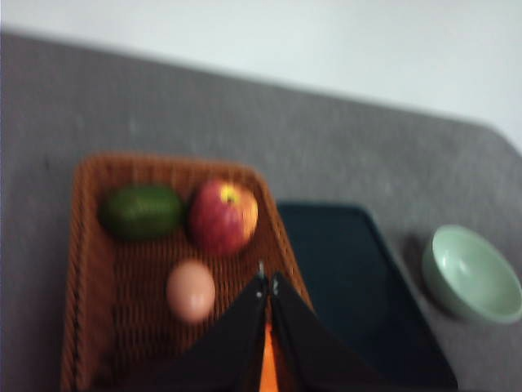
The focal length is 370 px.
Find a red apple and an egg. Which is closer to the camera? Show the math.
Red apple: pixel (223, 216), depth ≈ 35.7 cm
Egg: pixel (191, 290), depth ≈ 32.0 cm
Comparison: 32.0 < 35.7
Closer: egg
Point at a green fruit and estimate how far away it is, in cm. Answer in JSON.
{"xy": [141, 211], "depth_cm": 34.4}
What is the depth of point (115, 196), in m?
0.347
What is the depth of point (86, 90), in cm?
52.5
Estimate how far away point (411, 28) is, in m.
0.751
